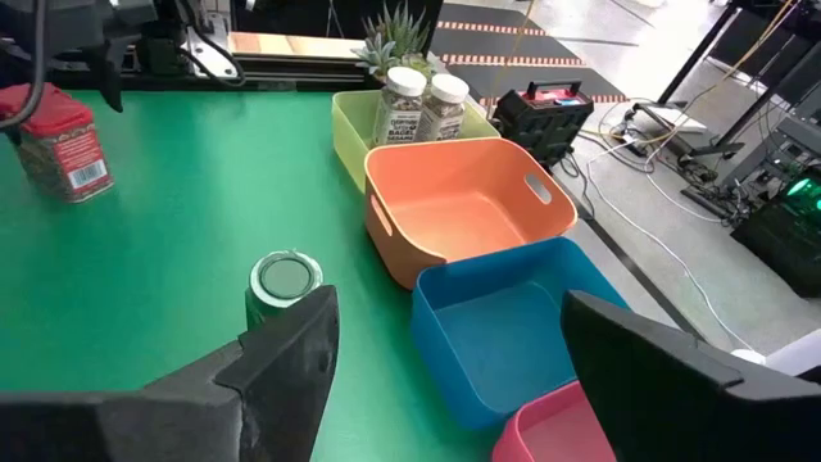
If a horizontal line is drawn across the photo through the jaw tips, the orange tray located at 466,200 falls above it.
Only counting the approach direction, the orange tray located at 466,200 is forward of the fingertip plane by 40.5 cm.
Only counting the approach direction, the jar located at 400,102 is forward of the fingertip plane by 41.4 cm.
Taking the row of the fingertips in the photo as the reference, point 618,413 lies below it.
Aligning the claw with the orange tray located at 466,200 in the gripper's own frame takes 5.0 cm right and 9.0 cm down.
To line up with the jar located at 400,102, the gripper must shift left.
